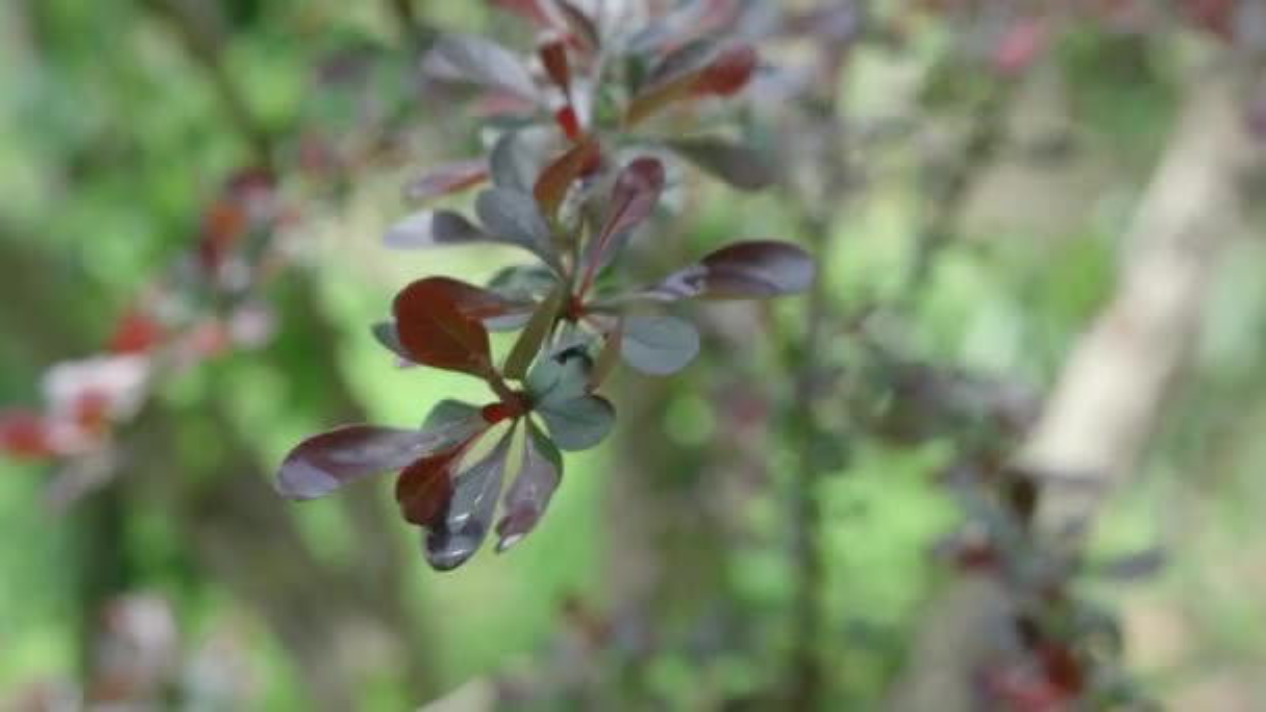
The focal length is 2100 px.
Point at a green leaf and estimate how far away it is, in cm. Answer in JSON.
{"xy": [534, 336], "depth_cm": 22.1}
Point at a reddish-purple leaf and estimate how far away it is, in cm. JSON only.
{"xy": [359, 454], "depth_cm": 22.3}
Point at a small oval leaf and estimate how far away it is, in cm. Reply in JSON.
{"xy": [742, 273], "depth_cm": 24.3}
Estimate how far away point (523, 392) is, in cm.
22.2
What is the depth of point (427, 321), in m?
0.221
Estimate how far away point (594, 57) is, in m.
0.271
